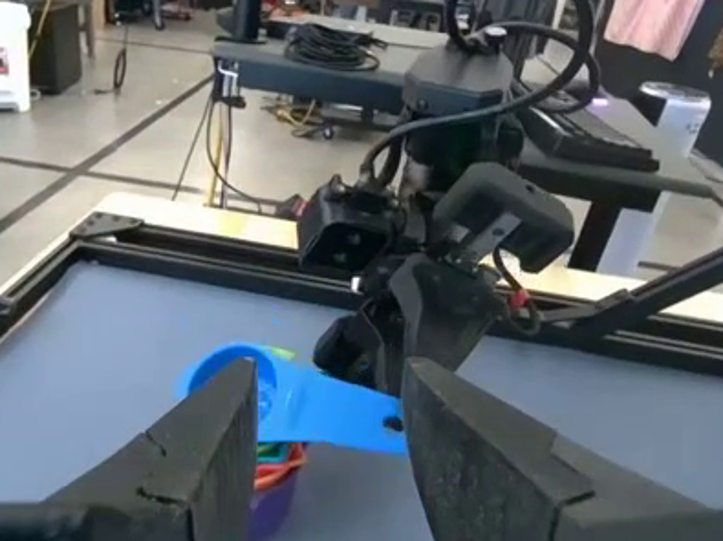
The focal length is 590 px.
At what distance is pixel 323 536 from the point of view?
13.98 inches

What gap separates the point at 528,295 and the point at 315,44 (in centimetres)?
56.9

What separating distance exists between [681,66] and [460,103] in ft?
16.534

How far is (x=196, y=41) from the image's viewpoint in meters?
5.681

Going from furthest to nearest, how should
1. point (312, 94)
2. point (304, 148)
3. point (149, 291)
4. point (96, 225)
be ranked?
point (304, 148) → point (312, 94) → point (96, 225) → point (149, 291)

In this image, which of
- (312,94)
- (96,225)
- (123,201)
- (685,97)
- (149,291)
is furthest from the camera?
(685,97)

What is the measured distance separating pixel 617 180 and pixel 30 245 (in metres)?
2.086

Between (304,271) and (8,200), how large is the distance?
2.417 metres

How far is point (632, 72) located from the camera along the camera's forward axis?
5.108 meters

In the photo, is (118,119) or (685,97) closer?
(685,97)

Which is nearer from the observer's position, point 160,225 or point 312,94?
point 160,225

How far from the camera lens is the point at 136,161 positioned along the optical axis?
10.025 feet

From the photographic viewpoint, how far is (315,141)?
3698mm

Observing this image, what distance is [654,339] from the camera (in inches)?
23.53

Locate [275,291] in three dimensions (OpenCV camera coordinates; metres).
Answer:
(-0.086, 0.021, 0.578)

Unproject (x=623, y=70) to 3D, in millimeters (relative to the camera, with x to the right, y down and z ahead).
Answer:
(2121, -1648, 5230)

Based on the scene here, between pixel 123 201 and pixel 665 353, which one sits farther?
pixel 123 201

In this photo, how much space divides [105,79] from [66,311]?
4.466 meters

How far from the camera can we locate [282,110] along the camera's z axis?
4060 millimetres

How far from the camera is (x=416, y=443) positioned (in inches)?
3.85

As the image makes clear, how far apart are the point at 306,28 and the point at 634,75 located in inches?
192.21

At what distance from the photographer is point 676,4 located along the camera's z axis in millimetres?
4692

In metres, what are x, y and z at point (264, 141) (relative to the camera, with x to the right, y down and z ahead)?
(-0.596, -0.780, 3.558)
